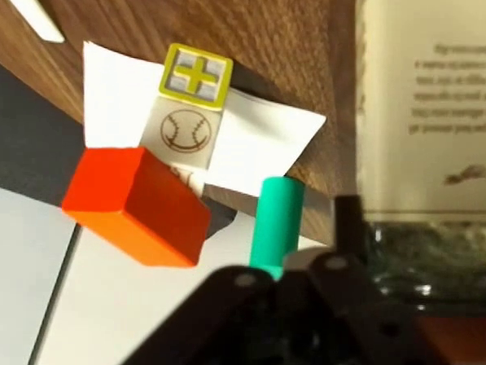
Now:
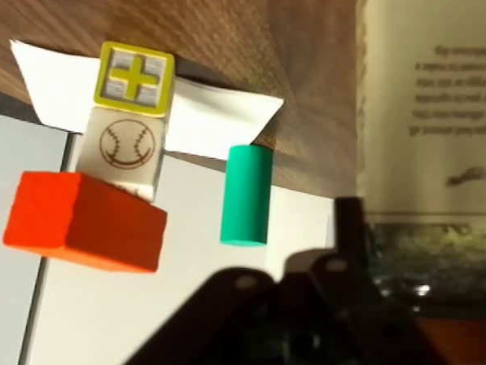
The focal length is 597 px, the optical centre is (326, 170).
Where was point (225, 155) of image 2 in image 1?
[257, 189]
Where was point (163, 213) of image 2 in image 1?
[205, 210]
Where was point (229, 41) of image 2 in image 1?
[287, 44]
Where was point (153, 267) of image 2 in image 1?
[194, 260]
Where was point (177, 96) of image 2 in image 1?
[228, 109]
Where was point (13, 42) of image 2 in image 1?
[86, 44]
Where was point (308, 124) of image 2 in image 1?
[345, 149]
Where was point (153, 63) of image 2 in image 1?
[214, 64]
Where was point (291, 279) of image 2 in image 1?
on the gripper
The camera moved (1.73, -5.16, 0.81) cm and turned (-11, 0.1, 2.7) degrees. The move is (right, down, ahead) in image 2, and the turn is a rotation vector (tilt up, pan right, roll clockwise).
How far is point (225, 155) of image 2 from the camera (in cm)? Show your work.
Match in image 1: (257, 189)
Lens distortion: small
Without the rotation = (257, 189) rotated by (11, -0.1, -2.7) degrees = (253, 77)
Shift in y = 77 − 155 = -78 px
Pixels from centre = 77 − 170 = -93 px
Depth = (focal length × move down − pixels from centre × move ahead) ÷ shift = (597 × (-5.16) − (-93) × 0.81) ÷ (-78) = (-3080.52 − (-75.33)) ÷ (-78) = -3005.19 ÷ (-78) = 38.5 cm
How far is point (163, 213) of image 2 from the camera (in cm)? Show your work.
Match in image 1: (205, 210)
Lens distortion: small
Without the rotation = (205, 210) rotated by (11, -0.1, -2.7) degrees = (203, 101)
Shift in y = 101 − 213 = -112 px
Pixels from centre = 101 − 170 = -69 px
Depth = (focal length × move down − pixels from centre × move ahead) ÷ shift = (597 × (-5.16) − (-69) × 0.81) ÷ (-112) = (-3080.52 − (-55.89)) ÷ (-112) = -3024.63 ÷ (-112) = 27.0 cm
